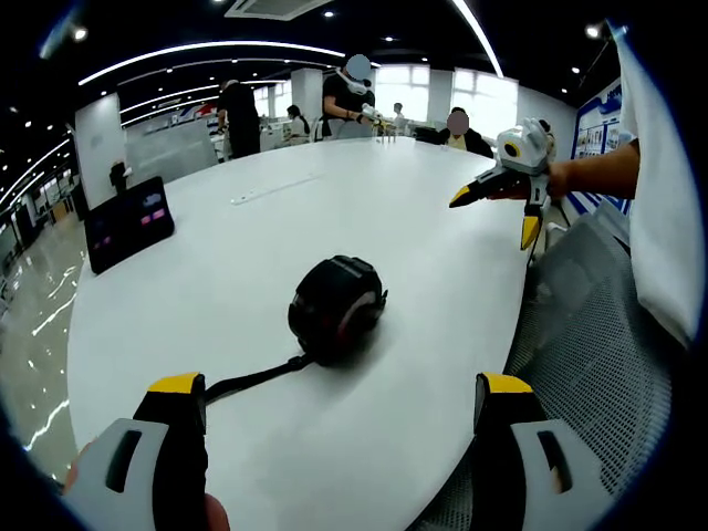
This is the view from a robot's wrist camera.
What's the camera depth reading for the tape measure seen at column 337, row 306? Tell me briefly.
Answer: The tape measure seen at column 337, row 306 sits about 0.165 metres away.
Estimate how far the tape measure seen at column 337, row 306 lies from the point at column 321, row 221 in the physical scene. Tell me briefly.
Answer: Looks like 0.289 metres.
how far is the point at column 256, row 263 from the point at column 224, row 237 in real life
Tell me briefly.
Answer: 0.120 metres
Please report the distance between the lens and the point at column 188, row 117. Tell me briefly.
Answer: Depth: 4.270 metres.
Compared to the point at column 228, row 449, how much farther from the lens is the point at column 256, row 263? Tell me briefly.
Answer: 0.193 metres farther.
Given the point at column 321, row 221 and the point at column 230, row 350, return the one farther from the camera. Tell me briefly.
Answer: The point at column 321, row 221.
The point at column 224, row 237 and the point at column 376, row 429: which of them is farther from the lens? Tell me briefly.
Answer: The point at column 224, row 237, I'd say.
